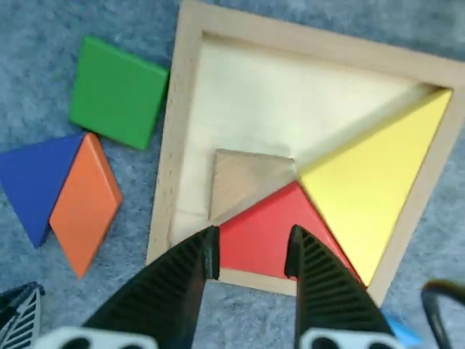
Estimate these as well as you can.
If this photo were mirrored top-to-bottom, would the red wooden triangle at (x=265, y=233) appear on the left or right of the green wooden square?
right
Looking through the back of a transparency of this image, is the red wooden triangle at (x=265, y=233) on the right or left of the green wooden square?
left
